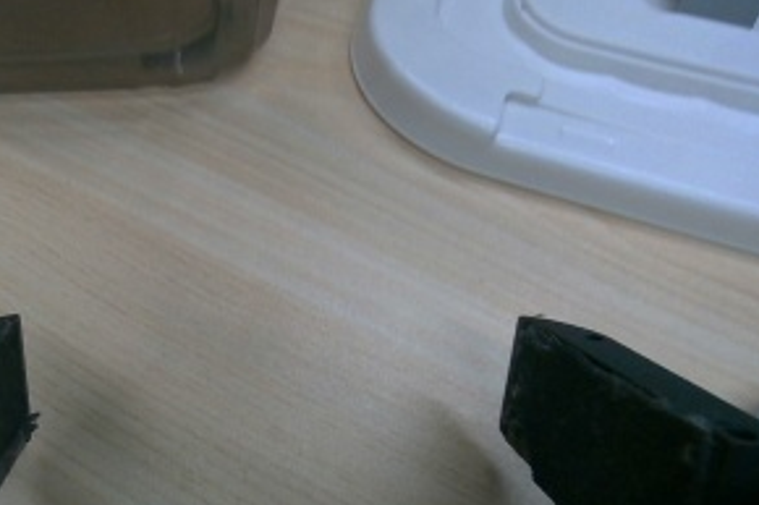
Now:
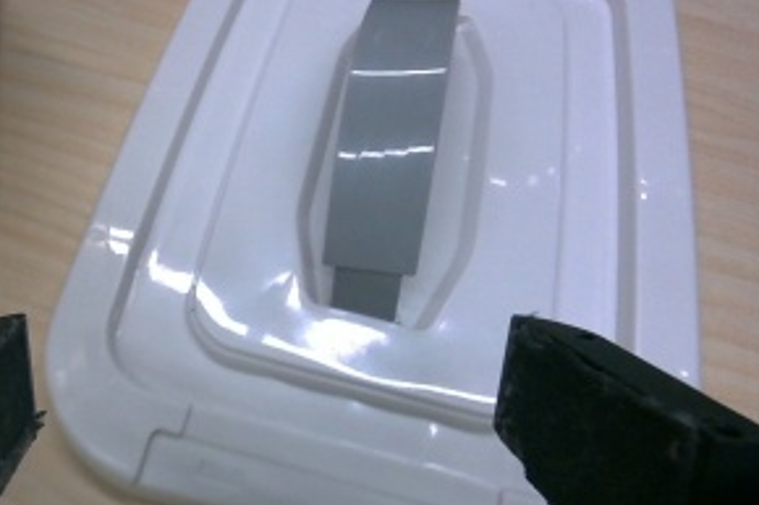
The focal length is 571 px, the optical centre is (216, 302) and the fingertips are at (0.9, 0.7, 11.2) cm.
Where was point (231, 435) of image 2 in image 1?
[587, 108]
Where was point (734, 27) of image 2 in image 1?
out of view
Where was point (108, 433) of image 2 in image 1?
[461, 89]
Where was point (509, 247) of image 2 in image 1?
out of view
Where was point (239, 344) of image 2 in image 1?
[575, 31]
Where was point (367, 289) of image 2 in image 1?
out of view
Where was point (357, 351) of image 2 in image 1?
[709, 49]
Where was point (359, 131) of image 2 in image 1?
out of view
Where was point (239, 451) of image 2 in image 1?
[599, 122]
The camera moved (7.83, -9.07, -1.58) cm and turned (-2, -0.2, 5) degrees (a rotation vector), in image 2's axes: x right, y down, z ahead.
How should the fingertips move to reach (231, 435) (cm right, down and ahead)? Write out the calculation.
Match in image 1: (587, 108)
Lens distortion: small
Without the rotation = (587, 108) rotated by (2, 0.2, -5) degrees = (575, 53)
Disparity in y = 53 - 435 = -382 px
Pixels from centre = 53 - 302 = -249 px
Depth = (focal length * move down - pixels from centre * move ahead) / disparity = (571 * (-9.07) - (-249) * (-1.58)) / (-382) = (-5178.97 - 393.42) / (-382) = -5572.39 / (-382) = 14.6 cm
Right of the camera = (x - centre x) * depth / focal length = (231 - 216) * 14.6 / 571 = 0.4 cm
Down from the camera = (y - centre y) * depth / focal length = (435 - 302) * 14.6 / 571 = 3.4 cm
Offset = (right, down, depth) - fingertips = (0.4, 3.4, 14.6) - (0.9, 0.7, 11.2) = (-0.5, 2.7, 3.4) cm
Would closing now pinch that exact spot? no
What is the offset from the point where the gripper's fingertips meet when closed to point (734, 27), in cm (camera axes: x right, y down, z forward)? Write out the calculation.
Match in image 1: out of view, so can't triangulate
Depth by eye ≈ 21.2 cm
Right of the camera ≈ 19.4 cm
Down from the camera ≈ -10.3 cm
Offset = (right, down, depth) - fingertips = (19.4, -10.3, 21.2) - (0.9, 0.7, 11.2) = (18.5, -11.0, 10.0) cm
Would closing now pinch that exact spot? no
